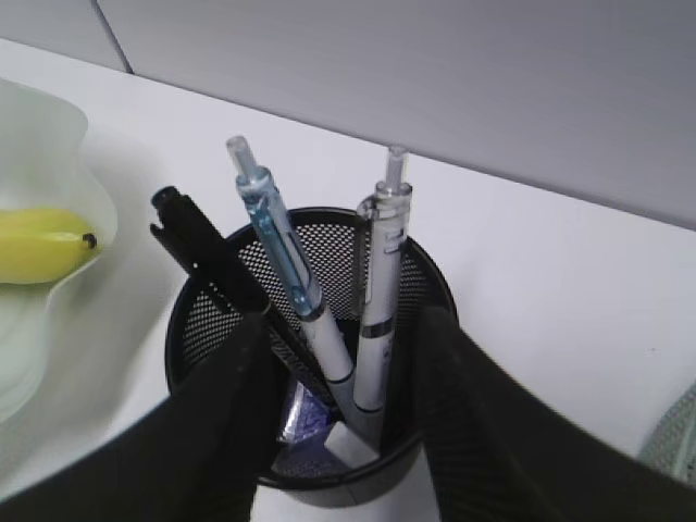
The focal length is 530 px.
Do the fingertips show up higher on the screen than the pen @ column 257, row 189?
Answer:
no
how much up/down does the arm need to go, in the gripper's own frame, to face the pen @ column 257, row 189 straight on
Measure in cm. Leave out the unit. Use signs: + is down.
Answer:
-3.0
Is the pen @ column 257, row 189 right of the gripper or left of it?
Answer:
left
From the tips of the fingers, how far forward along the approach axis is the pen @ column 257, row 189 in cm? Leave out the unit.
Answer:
2.7
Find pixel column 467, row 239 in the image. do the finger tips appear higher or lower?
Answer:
lower
